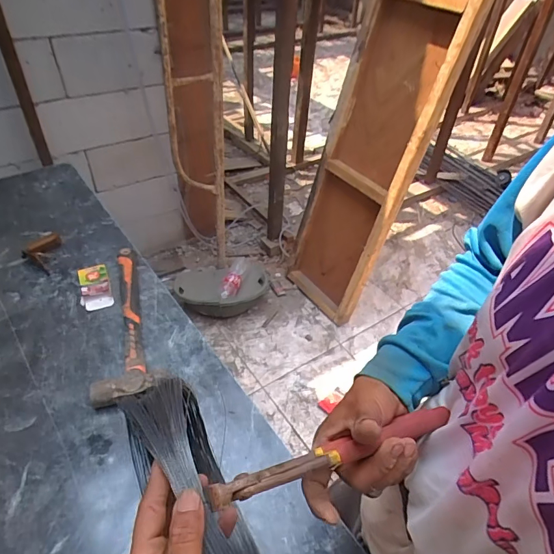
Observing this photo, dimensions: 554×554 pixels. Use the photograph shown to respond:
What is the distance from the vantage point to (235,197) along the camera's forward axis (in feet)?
7.996

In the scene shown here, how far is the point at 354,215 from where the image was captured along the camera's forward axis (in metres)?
1.661

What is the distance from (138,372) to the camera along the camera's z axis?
0.642 meters

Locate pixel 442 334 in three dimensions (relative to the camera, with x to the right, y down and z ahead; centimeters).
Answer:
(16.8, 5.9, 41.7)

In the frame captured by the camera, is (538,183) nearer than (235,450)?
Yes

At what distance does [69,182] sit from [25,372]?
559 millimetres

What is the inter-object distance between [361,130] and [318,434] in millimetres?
1407

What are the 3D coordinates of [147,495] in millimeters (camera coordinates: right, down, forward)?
(-95, 162, 301)

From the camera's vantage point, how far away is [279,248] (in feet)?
6.954

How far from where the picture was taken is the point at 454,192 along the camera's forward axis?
2592 millimetres

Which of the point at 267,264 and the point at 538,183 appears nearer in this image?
the point at 538,183

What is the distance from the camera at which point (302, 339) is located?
1.748 meters

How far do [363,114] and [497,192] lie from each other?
1460 millimetres

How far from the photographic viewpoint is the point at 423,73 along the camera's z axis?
1.320 metres

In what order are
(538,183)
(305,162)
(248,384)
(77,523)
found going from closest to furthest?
(538,183), (77,523), (248,384), (305,162)

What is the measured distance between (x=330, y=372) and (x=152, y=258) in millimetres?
1028

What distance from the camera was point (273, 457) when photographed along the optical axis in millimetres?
598

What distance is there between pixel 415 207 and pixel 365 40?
1.208 metres

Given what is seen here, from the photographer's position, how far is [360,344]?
1.722 meters

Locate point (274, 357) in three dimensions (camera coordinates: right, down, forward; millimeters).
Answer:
(-12, 329, 1662)

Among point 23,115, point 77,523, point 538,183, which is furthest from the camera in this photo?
point 23,115

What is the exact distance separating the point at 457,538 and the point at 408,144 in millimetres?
1254

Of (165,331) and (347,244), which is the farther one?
(347,244)
